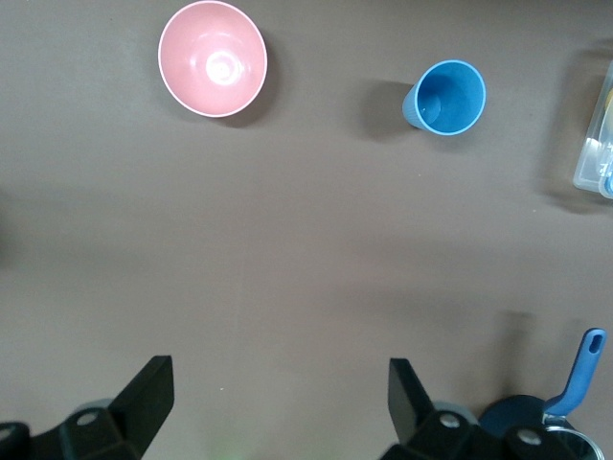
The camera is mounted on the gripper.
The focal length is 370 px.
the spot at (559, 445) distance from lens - 9.4 cm
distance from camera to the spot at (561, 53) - 51.5 cm
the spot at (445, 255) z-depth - 57.9 cm
